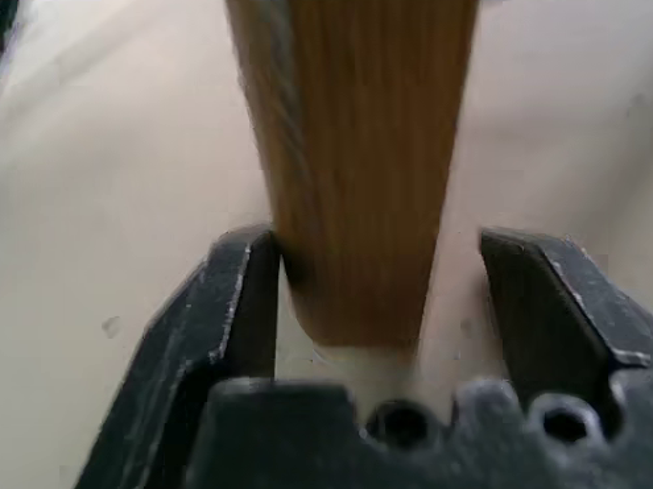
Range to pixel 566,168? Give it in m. 0.12
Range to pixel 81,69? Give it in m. 0.33
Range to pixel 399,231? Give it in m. 0.08
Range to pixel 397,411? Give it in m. 0.06
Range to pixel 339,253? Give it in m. 0.09
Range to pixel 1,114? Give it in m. 0.35
